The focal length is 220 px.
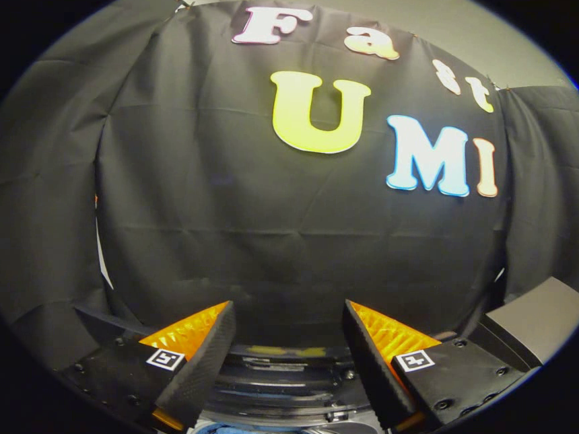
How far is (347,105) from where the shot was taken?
0.574m

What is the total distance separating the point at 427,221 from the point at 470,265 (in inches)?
15.57

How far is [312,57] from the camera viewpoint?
536mm

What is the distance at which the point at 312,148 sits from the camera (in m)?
0.576

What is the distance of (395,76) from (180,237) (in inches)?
36.80

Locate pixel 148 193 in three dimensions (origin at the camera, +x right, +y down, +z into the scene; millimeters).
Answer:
(-363, -71, 482)

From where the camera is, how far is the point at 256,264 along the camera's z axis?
0.597 m

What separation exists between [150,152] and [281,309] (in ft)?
2.103

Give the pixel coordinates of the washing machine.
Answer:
[283,386]

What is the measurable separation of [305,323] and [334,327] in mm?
114

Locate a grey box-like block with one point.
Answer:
(536, 319)

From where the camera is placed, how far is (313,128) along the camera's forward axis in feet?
1.870

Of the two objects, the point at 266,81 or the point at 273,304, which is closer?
the point at 266,81

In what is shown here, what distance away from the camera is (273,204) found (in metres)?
0.580

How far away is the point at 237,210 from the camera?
1.855 feet

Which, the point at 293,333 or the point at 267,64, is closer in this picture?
the point at 267,64

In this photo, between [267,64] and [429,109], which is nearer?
[267,64]

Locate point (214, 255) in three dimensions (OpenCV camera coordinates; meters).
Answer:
(-0.205, 0.119, 0.570)

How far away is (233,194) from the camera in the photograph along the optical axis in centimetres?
55.5
